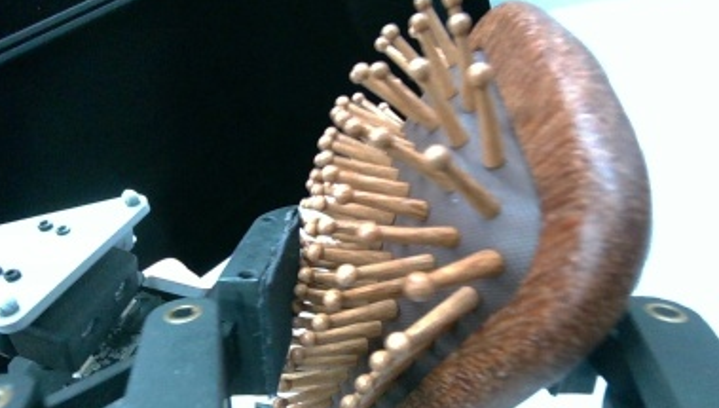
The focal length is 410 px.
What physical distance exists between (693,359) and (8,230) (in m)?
0.196

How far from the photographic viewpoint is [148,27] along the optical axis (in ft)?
3.486

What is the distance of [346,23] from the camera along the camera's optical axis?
4.565 ft

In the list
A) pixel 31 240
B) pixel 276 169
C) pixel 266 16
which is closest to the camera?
pixel 31 240

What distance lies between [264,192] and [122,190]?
16.22 inches

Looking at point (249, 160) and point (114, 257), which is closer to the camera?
point (114, 257)

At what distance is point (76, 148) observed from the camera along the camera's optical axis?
1.033 metres

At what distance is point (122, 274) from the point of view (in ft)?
0.539

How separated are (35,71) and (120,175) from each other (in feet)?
0.970

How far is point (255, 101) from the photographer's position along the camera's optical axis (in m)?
1.285

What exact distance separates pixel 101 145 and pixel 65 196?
0.517 ft

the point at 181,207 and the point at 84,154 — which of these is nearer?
the point at 84,154

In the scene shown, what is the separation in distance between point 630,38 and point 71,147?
156.9 centimetres

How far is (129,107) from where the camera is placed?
108.0cm

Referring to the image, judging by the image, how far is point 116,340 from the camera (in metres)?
0.172

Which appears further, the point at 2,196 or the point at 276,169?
the point at 276,169

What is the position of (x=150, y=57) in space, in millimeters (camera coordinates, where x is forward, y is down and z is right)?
(1081, -380, -544)

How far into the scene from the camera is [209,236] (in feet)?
4.244

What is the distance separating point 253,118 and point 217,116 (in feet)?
0.366

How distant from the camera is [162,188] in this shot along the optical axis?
118.0 cm

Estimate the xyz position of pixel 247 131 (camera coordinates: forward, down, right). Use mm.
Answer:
(1289, -223, -348)

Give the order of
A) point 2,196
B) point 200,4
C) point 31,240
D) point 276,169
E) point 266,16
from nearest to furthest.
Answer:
point 31,240 → point 2,196 → point 200,4 → point 266,16 → point 276,169

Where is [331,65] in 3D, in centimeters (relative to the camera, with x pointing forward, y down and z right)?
(139.7, -46.5, -9.6)
